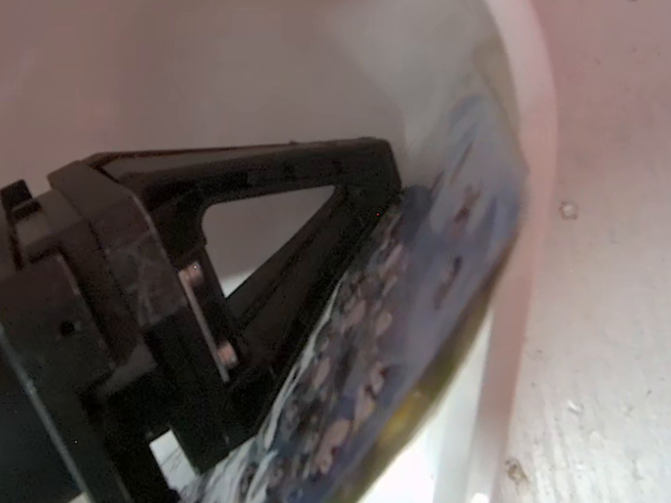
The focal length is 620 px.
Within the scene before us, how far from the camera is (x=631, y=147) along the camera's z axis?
0.164 metres

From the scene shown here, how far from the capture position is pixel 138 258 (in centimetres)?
11.0

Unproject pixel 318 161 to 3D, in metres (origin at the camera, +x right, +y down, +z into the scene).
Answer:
(-0.005, -0.021, 0.152)

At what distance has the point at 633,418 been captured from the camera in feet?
0.572

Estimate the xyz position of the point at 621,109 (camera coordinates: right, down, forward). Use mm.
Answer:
(70, -34, 163)

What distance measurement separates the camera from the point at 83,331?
10.3 centimetres

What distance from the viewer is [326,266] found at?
0.155m

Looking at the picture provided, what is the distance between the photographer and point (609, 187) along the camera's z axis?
0.167 m

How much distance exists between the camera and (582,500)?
0.183 metres

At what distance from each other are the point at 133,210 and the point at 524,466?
134 millimetres

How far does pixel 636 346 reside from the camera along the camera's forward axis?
17.1cm

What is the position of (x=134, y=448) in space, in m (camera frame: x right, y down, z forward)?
(-0.039, 0.034, 0.115)

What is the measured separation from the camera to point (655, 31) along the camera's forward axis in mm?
158

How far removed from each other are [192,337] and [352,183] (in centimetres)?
6.1
